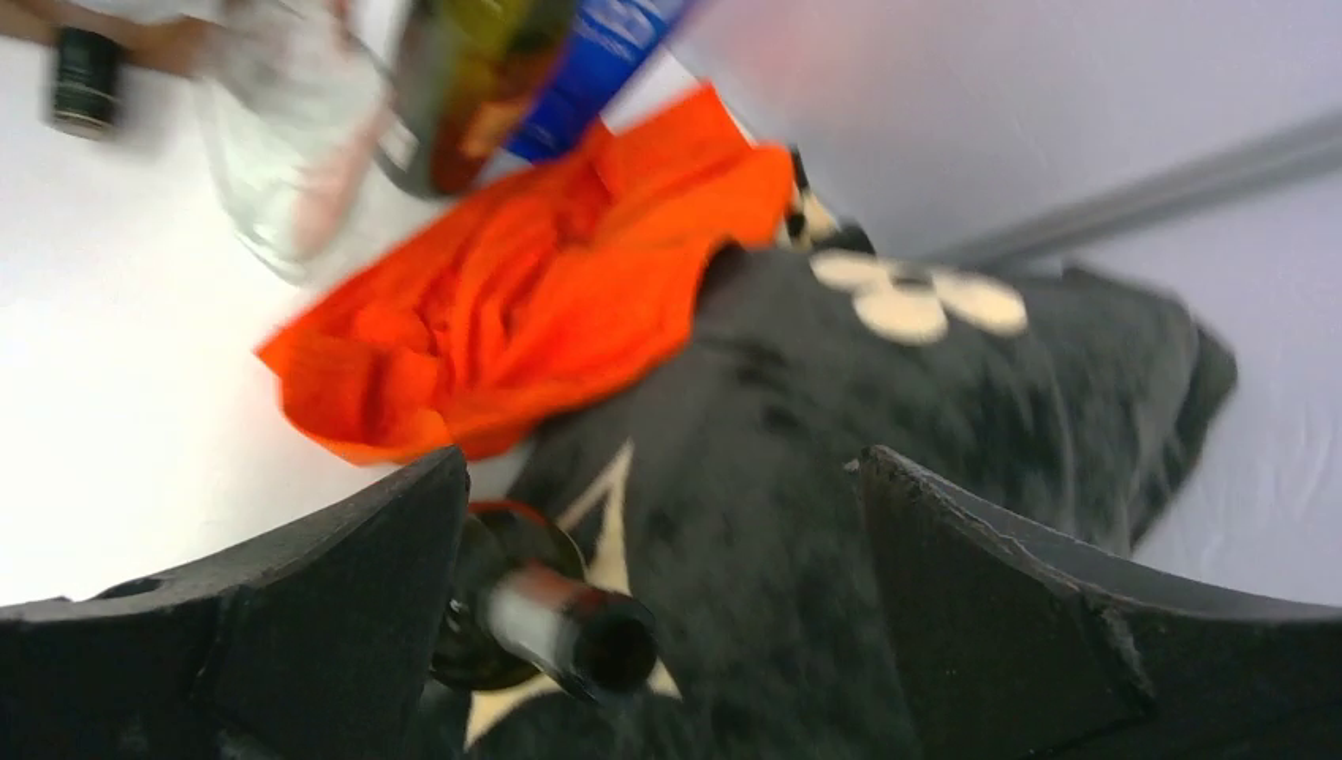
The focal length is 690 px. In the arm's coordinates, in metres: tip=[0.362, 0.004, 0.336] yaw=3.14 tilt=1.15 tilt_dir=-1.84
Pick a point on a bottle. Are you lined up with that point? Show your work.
Bottle: pixel (481, 46)
Where the gripper would land if lowered vertically: (399, 492)
Gap right in the image ≈ -0.007 m, ignoring height (the point only appears right of the landing spot because of the viewpoint)
Gap up in the image ≈ 0.195 m
Image right, in the arm's axes = (cos(yaw), sin(yaw)) = (cos(3.14), sin(3.14)) = (-1.000, 0.002)
Image up, in the arm's axes = (-sin(yaw), cos(yaw)) = (-0.002, -1.000)
Move = gap right × image right + gap up × image up = -0.007 × (-1.000, 0.002) + 0.195 × (-0.002, -1.000) = (0.007, -0.195) m
Goal = tip + move = (0.362, 0.004) + (0.007, -0.195) = (0.369, -0.191) m
Length of the move = √(0.007² + (-0.195)²) = 0.195 m
Lined up (within 0.02 m)? 0.195 ≥ 0.02, so no
